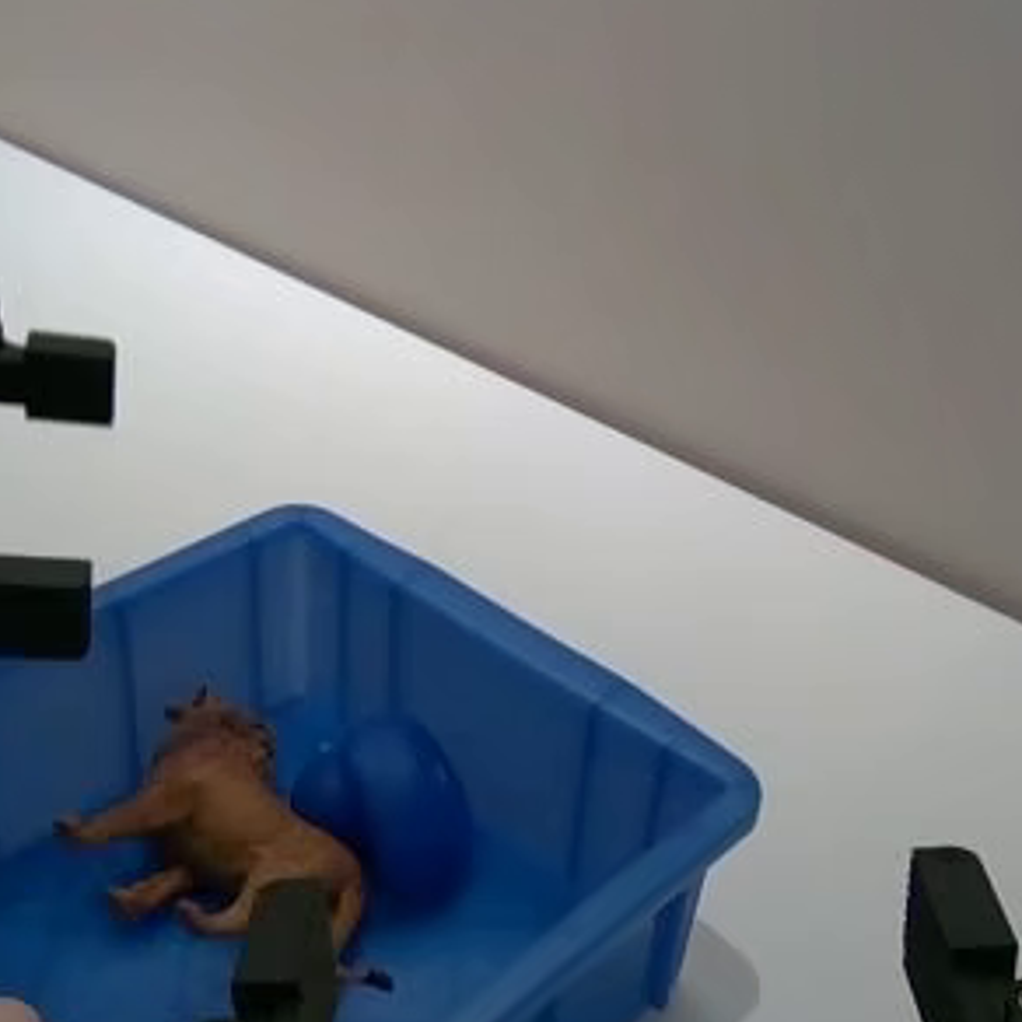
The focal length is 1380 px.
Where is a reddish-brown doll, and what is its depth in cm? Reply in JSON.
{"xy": [239, 831], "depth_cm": 37.1}
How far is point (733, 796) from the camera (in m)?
0.337
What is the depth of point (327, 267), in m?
0.733
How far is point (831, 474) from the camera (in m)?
0.587
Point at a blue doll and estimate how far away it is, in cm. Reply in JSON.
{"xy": [393, 799], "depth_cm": 37.2}
